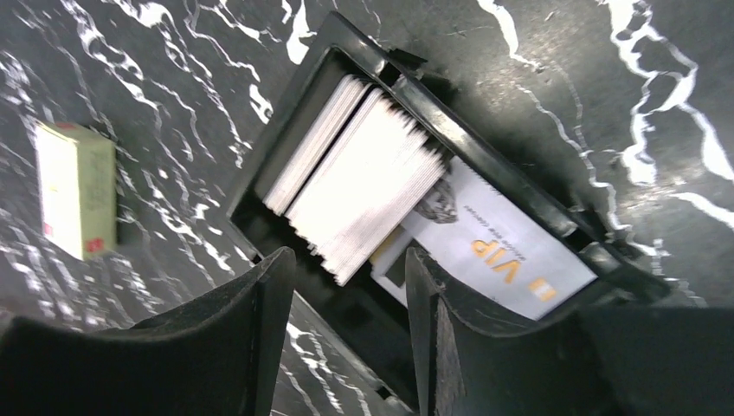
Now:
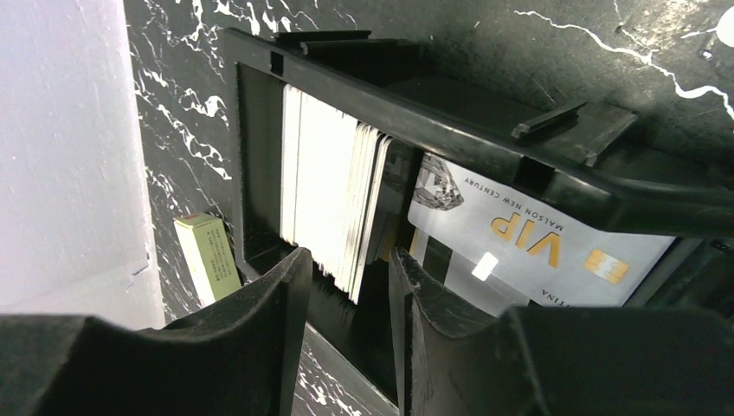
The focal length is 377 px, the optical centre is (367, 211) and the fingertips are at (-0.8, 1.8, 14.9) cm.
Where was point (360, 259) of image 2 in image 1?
[362, 249]
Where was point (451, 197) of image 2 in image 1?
[447, 215]
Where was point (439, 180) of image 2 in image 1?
[442, 199]
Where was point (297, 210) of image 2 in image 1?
[305, 189]
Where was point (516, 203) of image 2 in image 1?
[499, 234]
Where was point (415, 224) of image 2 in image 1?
[403, 225]
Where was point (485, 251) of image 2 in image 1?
[458, 261]
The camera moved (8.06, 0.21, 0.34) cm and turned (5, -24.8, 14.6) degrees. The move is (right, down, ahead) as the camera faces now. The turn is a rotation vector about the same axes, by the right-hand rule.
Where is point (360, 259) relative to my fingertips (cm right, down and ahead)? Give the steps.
Same point in image 1: (362, 249)
Lens distortion: small
With the camera's turn undone = (362, 249) rotated by (-5, 24.8, -14.6) degrees = (551, 266)
Parallax in x = 551 − 360 = 191 px
Pixels from centre = 551 − 367 = 184 px
Depth = (focal length × move right − pixels from centre × move ahead) / parallax = (377 × 8.06 − 184 × 0.34) / 191 = (3038.62 − 62.56) / 191 = 2976.06 / 191 = 15.6 cm
Right of the camera = (x − centre x) × depth / focal length = (360 − 367) × 15.6 / 377 = -0.3 cm
Down from the camera = (y − centre y) × depth / focal length = (259 − 211) × 15.6 / 377 = 2.0 cm
Offset = (right, down, depth) − fingertips = (-0.3, 2.0, 15.6) − (-0.8, 1.8, 14.9) = (0.5, 0.2, 0.7) cm
Would the fingertips close on that exact spot? yes
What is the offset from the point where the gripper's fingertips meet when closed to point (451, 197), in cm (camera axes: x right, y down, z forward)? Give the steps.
Same point in image 1: (447, 215)
Lens distortion: small
With the camera's turn undone = (447, 215) rotated by (-5, 24.8, -14.6) degrees = (650, 204)
Parallax in x = 650 − 451 = 199 px
Pixels from centre = 650 − 367 = 283 px
Depth = (focal length × move right − pixels from centre × move ahead) / parallax = (377 × 8.06 − 283 × 0.34) / 199 = (3038.62 − 96.22) / 199 = 2942.4 / 199 = 14.8 cm
Right of the camera = (x − centre x) × depth / focal length = (451 − 367) × 14.8 / 377 = 3.3 cm
Down from the camera = (y − centre y) × depth / focal length = (197 − 211) × 14.8 / 377 = -0.5 cm
Offset = (right, down, depth) − fingertips = (3.3, -0.5, 14.8) − (-0.8, 1.8, 14.9) = (4.1, -2.3, -0.1) cm
Would the fingertips close on that exact spot? no
